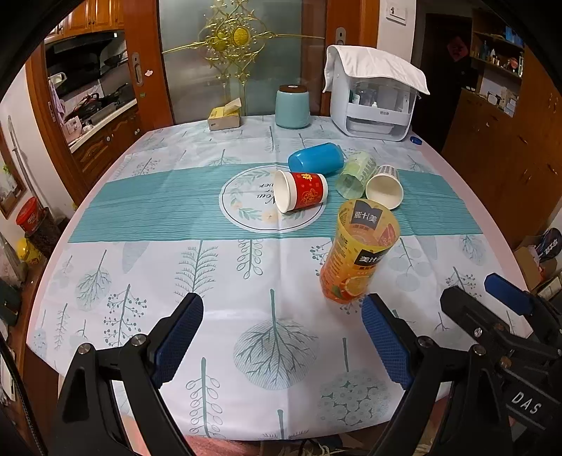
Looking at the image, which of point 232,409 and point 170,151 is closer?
point 232,409

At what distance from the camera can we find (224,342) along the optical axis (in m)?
0.23

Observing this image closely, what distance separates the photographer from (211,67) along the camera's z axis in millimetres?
578

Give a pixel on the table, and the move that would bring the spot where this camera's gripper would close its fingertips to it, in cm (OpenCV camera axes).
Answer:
[141,218], offset (-27.2, -7.4, 23.2)

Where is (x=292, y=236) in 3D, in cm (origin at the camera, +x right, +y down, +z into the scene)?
(2.1, -0.2, 33.5)

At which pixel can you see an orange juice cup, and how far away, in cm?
[358, 258], 18.8 cm

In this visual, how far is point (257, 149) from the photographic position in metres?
0.52

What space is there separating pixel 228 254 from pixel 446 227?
0.43m

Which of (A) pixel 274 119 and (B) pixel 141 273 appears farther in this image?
(A) pixel 274 119

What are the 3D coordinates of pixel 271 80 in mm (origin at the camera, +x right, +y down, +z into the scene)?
(-29, -585, 645)

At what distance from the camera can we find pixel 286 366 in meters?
0.21

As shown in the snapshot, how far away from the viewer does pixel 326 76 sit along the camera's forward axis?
0.54 m

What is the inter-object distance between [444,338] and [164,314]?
389 mm

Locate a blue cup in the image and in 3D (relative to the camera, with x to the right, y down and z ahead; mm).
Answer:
(316,159), at (72, -154, 398)

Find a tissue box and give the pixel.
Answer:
(225, 118)

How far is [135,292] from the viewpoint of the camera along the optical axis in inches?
10.37

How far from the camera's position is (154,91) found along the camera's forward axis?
589 millimetres

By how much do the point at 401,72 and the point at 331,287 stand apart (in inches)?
24.30

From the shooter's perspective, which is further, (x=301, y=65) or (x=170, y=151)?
(x=301, y=65)

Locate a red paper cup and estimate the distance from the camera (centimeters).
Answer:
(300,191), 33.0 centimeters

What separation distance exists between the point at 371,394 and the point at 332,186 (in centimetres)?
37.0

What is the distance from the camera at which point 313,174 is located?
35.0cm

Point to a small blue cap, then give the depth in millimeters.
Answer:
(415,139), 620 millimeters
